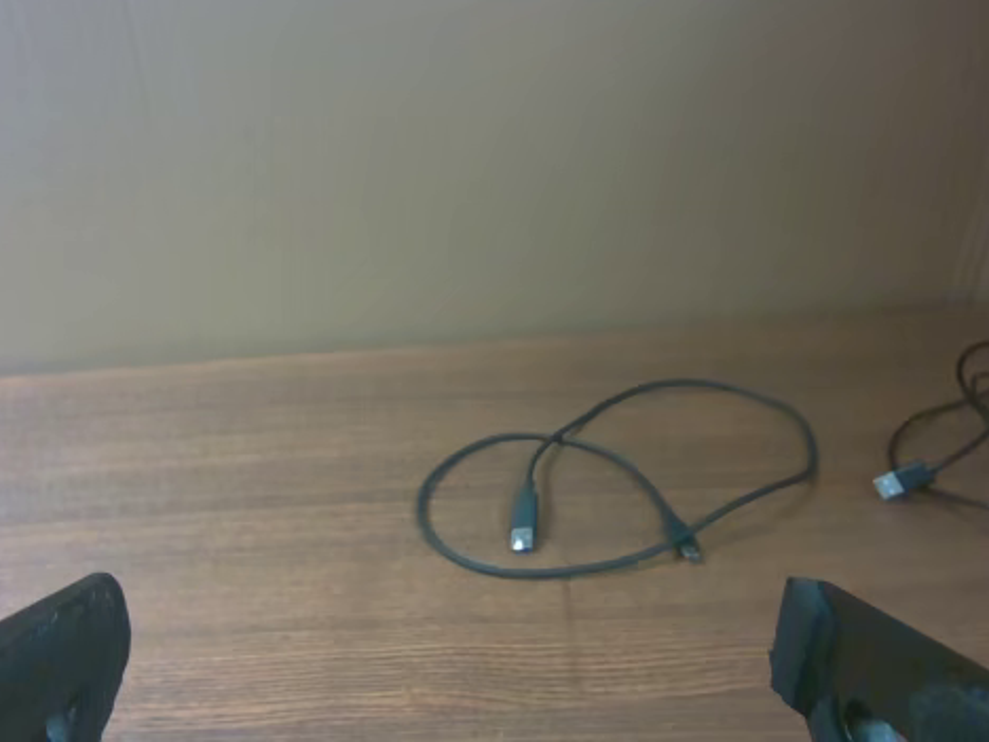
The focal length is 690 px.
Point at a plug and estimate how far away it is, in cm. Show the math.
Location: (907, 478)
Edge pixels: (877, 491), (930, 469)
Size in the image = √((930 - 877)² + (491 - 469)²) = 57 px
Real size ≈ 3.4 cm
Distance = focal length × real size / size in the image = 690 × 3.4 / 57 = 41.2 cm
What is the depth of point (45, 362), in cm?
64.6
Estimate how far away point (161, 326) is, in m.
0.634
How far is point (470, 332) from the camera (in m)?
0.648
